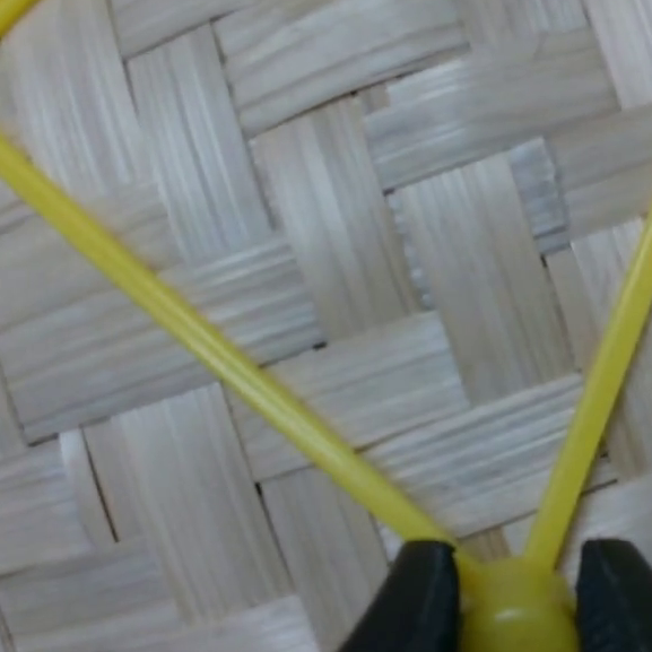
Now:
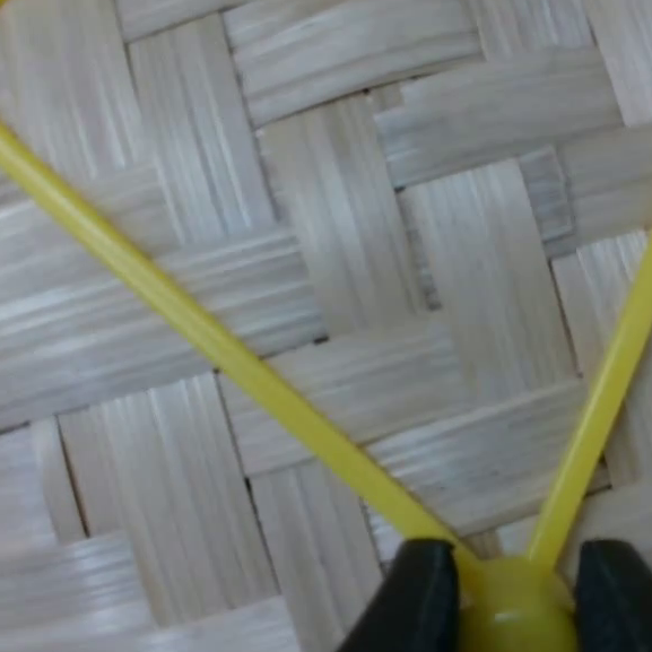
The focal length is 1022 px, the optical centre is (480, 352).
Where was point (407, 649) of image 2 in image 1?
on the gripper
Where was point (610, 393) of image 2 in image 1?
moved
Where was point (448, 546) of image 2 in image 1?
on the gripper
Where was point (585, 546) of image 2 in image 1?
on the gripper
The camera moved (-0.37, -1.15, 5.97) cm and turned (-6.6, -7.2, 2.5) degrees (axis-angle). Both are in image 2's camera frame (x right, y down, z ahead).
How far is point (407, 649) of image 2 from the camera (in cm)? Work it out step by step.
Same point in image 1: it moves with the camera, so can't triangulate
Depth by eye: about 8.9 cm
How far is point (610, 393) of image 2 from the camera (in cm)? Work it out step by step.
Same point in image 1: it moved, so can't triangulate
Depth by eye: about 11.9 cm
